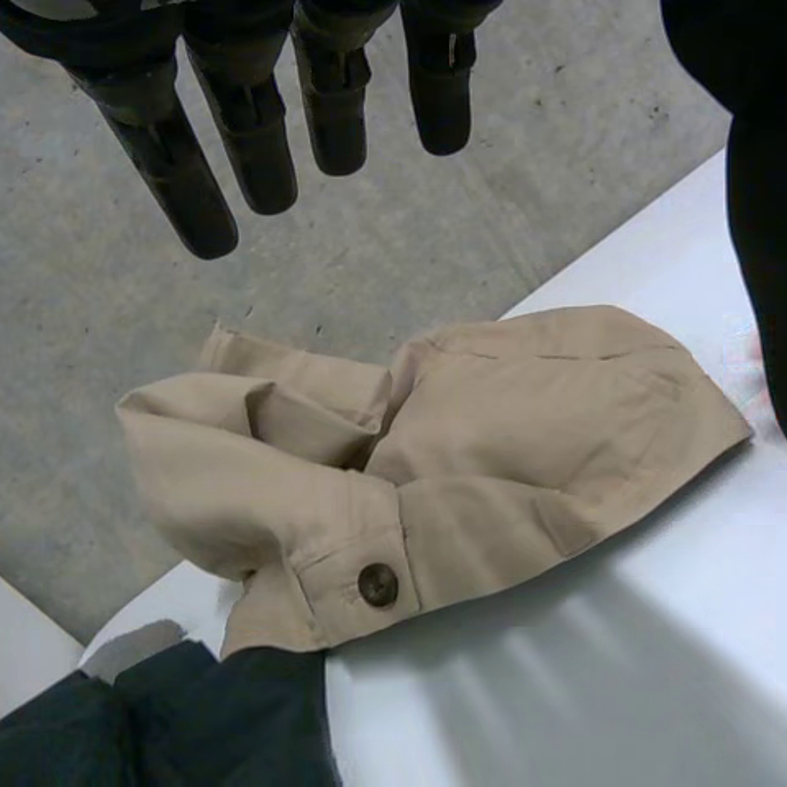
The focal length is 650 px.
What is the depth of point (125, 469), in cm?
58.9
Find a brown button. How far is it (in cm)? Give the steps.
Location: (376, 584)
Edges: (377, 563), (377, 607)
Span in the image = 607 − 563 = 44 px
Physical span ≈ 1.8 cm
Distance = focal length × physical span ÷ span in the image = 650 × 1.8 ÷ 44 = 26.6 cm
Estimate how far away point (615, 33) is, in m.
0.644
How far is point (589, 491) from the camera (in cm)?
28.9
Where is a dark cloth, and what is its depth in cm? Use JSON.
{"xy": [184, 728], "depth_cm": 28.9}
